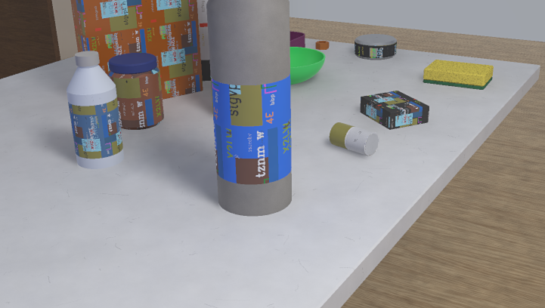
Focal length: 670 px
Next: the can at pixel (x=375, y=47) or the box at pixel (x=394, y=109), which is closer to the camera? The box
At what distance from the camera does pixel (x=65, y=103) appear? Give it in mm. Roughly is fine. 1155 mm
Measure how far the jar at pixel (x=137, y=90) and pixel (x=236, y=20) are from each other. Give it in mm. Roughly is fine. 362 mm
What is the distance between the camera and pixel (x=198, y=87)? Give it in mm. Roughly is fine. 1195 mm
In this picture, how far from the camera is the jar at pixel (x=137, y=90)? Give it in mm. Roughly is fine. 1000 mm
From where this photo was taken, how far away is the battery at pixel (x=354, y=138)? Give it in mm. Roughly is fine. 911 mm
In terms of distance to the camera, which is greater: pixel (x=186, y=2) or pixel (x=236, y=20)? Pixel (x=186, y=2)
